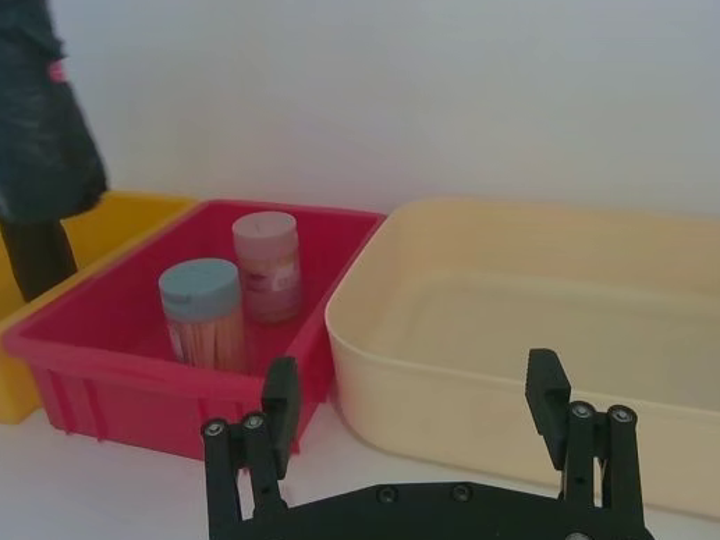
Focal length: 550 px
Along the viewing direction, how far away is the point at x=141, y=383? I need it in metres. Along the camera's viewing axis, the point at x=141, y=383 is 0.297 metres out.
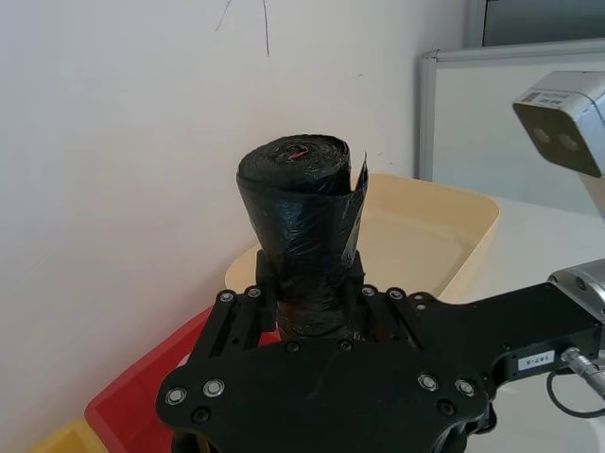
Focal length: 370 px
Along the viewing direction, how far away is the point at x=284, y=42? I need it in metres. Along the camera's viewing axis, the point at x=284, y=42 is 0.496 metres out.
